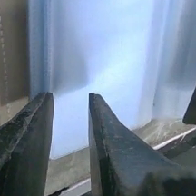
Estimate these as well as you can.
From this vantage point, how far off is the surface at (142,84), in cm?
18 centimeters from the camera.
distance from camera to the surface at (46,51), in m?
Close to 0.14 meters.
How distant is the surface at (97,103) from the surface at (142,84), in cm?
Close to 5 centimeters.
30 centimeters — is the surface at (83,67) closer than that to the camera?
Yes.
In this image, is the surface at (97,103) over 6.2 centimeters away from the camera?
Yes.
